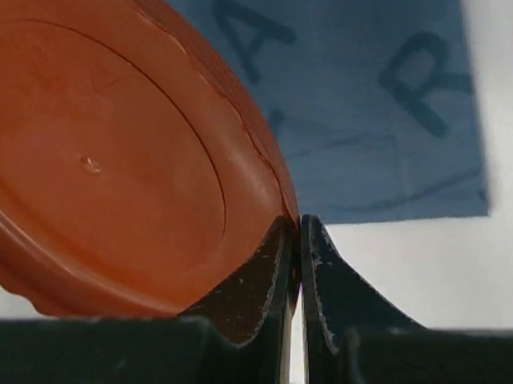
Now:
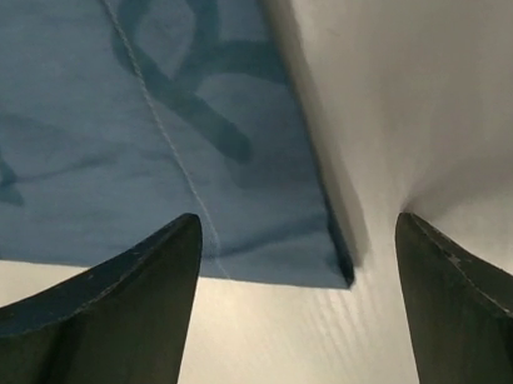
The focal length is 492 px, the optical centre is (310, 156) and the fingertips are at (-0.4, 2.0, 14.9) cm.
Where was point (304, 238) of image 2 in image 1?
[468, 180]
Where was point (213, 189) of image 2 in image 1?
[415, 157]
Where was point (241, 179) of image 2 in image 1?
[437, 148]
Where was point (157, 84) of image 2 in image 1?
[401, 95]
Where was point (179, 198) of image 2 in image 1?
[390, 164]
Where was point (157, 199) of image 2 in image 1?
[374, 166]
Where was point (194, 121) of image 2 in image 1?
[416, 116]
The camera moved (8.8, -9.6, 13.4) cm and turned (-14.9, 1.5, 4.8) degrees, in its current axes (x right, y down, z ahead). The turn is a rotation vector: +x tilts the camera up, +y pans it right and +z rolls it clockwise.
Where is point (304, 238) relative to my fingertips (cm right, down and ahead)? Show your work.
In image 1: (468, 180)
Lens distortion: small
Without the rotation = (468, 180) rotated by (14.9, -1.5, -4.8) degrees = (454, 38)
Shift in y = 38 - 238 = -200 px
Pixels from centre = 38 - 156 = -118 px
Depth = (focal length * move down - pixels from centre * move ahead) / shift = (492 * (-9.6) - (-118) * 13.4) / (-200) = (-4723.2 - (-1581.2)) / (-200) = -3142 / (-200) = 15.7 cm
Right of the camera = (x - centre x) * depth / focal length = (304 - 310) * 15.7 / 492 = -0.2 cm
Down from the camera = (y - centre y) * depth / focal length = (238 - 156) * 15.7 / 492 = 2.6 cm
From the fingertips = (right, down, depth) - fingertips = (-0.2, 2.6, 15.7) - (-0.4, 2.0, 14.9) = (0.2, 0.6, 0.8) cm
Between the fingers? yes
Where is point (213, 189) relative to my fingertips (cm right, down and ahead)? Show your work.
In image 1: (415, 157)
Lens distortion: small
Without the rotation = (415, 157) rotated by (14.9, -1.5, -4.8) degrees = (399, 18)
Shift in x = 399 - 213 = 186 px
Pixels from centre = 399 - 310 = 89 px
Depth = (focal length * move right - pixels from centre * move ahead) / shift = (492 * 8.8 - 89 * 13.4) / 186 = (4329.6 - 1192.6) / 186 = 3137 / 186 = 16.9 cm
Right of the camera = (x - centre x) * depth / focal length = (213 - 310) * 16.9 / 492 = -3.3 cm
Down from the camera = (y - centre y) * depth / focal length = (189 - 156) * 16.9 / 492 = 1.1 cm
From the fingertips = (right, down, depth) - fingertips = (-3.3, 1.1, 16.9) - (-0.4, 2.0, 14.9) = (-2.9, -0.9, 2.0) cm
Between the fingers? no
